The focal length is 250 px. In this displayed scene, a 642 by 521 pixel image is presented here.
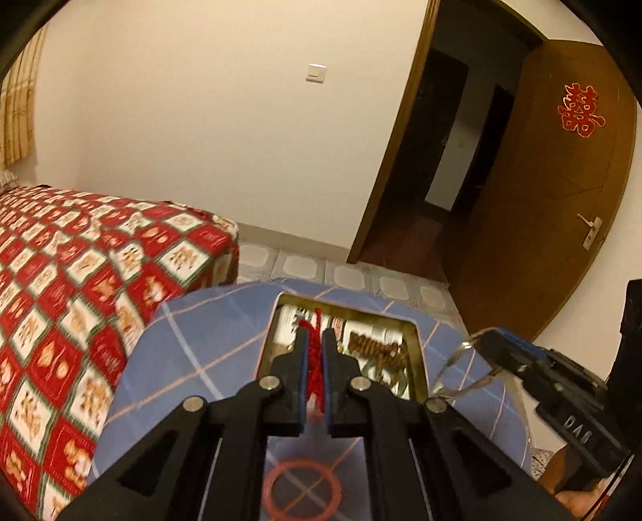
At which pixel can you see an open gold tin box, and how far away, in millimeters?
(415, 352), 298 millimeters

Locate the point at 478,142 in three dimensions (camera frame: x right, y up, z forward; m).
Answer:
(2.052, 1.629, 2.233)

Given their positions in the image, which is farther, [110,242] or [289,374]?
[110,242]

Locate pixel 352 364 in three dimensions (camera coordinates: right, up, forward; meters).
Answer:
(0.015, -0.036, 0.093)

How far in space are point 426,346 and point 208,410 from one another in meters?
0.355

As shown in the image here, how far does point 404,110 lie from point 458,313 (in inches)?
49.93

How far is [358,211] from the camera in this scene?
4.396ft

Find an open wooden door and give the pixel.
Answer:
[569, 180]

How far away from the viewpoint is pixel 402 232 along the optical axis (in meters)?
2.171

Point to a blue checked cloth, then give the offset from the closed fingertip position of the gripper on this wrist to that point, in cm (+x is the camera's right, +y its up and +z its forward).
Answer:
(192,352), offset (-14.4, -6.0, 12.7)

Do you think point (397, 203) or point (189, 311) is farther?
point (397, 203)

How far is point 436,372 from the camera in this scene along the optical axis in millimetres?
312

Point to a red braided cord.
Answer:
(315,368)

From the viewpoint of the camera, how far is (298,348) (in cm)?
10.6

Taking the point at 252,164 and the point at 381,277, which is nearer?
the point at 252,164

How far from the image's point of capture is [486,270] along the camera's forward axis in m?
1.229

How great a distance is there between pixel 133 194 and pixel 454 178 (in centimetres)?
336.0

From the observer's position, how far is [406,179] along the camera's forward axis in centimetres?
268.8

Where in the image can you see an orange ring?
[303, 494]

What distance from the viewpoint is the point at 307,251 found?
151.8cm

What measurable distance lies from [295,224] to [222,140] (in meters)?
0.651

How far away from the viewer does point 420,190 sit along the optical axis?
108.38 inches
